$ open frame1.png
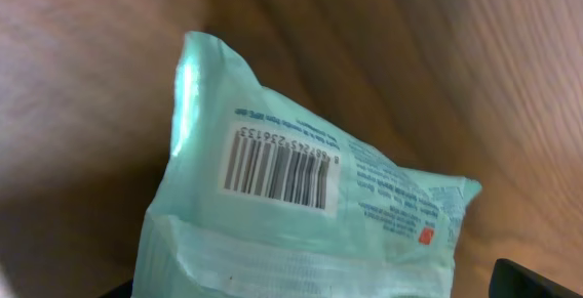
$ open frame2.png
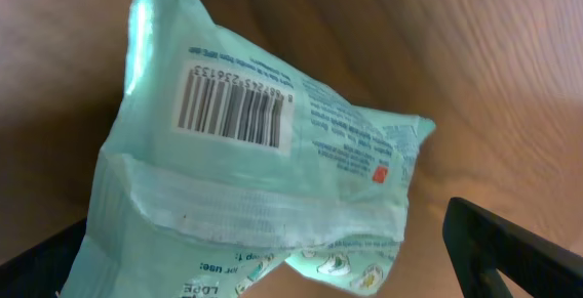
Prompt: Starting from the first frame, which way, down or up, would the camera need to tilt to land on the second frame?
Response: down

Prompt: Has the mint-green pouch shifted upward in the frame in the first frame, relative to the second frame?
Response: no

